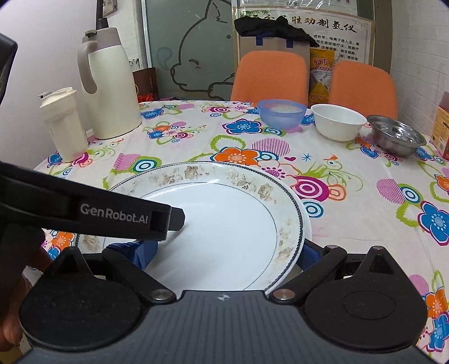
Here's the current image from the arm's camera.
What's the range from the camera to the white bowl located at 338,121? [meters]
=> 0.309 meters
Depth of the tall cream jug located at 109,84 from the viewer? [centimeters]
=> 35.6 centimeters
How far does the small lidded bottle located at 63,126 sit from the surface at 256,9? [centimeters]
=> 136.7 centimeters
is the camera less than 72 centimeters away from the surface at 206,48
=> no
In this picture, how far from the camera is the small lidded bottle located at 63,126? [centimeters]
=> 30.3 centimeters
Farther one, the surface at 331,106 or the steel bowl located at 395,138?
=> the surface at 331,106
